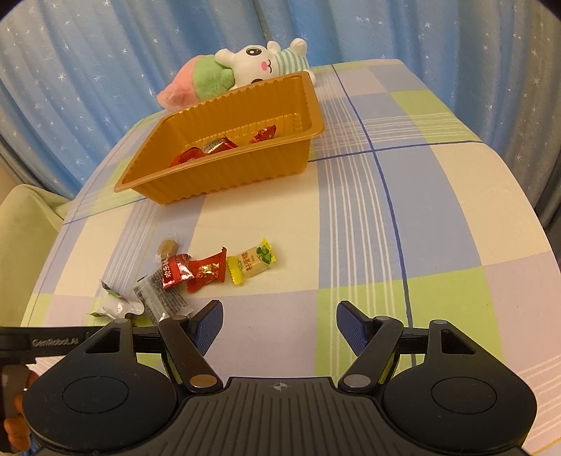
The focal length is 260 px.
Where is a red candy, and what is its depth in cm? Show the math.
Location: (267, 130)
Endpoints: (252, 138), (275, 130)
Size in pixels = sqrt((275 - 252)**2 + (138 - 130)**2) = 24 px
Physical size ~ 3.5 cm
Distance = focal length * physical size / size in pixels = 260 * 3.5 / 24 = 37.9 cm
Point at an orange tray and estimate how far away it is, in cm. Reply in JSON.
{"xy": [285, 102], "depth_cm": 38.5}
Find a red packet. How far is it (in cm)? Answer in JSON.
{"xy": [176, 271], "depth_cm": 24.4}
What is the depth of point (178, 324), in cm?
8.6
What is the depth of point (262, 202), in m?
0.30
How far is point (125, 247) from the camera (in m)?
0.33
